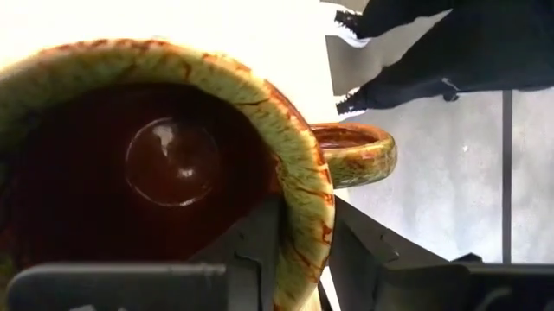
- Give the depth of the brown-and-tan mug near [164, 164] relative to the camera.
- 145 mm.
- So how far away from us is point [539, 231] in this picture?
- 1747 mm.
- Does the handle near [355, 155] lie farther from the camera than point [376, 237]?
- Yep.
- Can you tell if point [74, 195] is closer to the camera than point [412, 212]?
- Yep.
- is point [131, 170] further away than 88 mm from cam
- Yep.
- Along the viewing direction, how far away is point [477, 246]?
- 1608 mm.
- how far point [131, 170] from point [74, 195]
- 32 mm.
